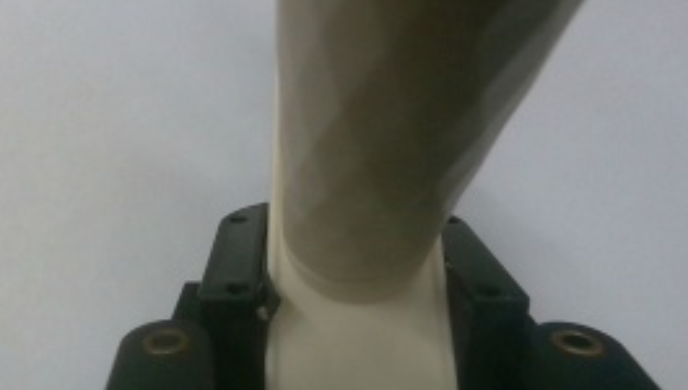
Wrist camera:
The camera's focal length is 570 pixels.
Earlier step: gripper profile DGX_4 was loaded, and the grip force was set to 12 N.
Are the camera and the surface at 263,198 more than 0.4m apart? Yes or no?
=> No
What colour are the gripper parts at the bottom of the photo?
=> The gripper parts are black.
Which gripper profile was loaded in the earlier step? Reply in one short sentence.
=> The gripper profile loaded was DGX_4.
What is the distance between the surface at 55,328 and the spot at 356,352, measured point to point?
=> 0.133m
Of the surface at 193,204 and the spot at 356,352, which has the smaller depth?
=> The spot at 356,352
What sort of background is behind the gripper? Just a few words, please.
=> A plain, pale grey surface
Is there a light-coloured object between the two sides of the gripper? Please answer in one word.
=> Yes
